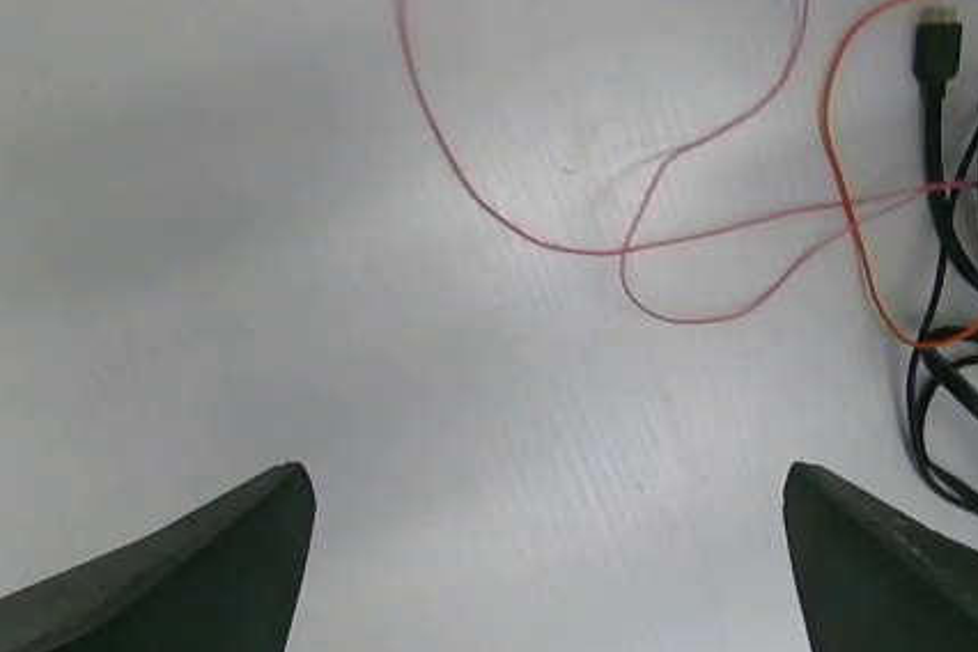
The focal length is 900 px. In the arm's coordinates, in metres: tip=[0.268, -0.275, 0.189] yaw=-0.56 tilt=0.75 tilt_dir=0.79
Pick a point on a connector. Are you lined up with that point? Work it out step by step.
Connector: pixel (940, 30)
Where the gripper would land, going straight down: (430, 354)
Gap right in the picture: about 0.186 m
Gap up in the picture: about 0.116 m
Picture right, in the arm's axes = (cos(yaw), sin(yaw)) = (cos(-0.56), sin(-0.56)) = (0.847, -0.531)
Picture up, in the arm's axes = (-sin(yaw), cos(yaw)) = (0.531, 0.847)
Move = gap right * picture right + gap up * picture up = 0.186 * (0.847, -0.531) + 0.116 * (0.531, 0.847) = (0.219, -0.001) m
New position = tip + move = (0.268, -0.275) + (0.219, -0.001) = (0.487, -0.276) m
Distance to move = sqrt(0.219^2 + (-0.001)^2) = 0.219 m
Lined up (within 0.02 m)? 0.219 >= 0.02, so no
